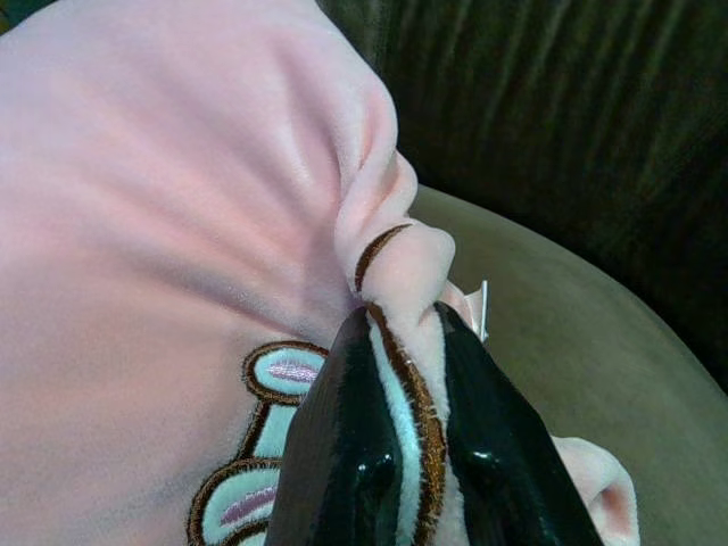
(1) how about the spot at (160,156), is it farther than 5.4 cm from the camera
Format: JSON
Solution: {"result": true}
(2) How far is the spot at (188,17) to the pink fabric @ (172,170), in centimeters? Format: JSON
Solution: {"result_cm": 4.2}
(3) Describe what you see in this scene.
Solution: My black gripper jaws are pinching a bunched-up part of a soft pink cloth, which has pale blue and brown embroidery on it. Behind it is a greyish-green surface with a curved edge. The background beyond that is dark, with faint stripes.
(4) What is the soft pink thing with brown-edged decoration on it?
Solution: It is a piece of plush pink fabric with an embroidered design.
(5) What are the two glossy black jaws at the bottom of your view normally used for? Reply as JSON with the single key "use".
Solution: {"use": "gripping and holding objects"}
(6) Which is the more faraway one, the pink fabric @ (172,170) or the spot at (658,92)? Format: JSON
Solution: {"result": "spot at (658,92)"}
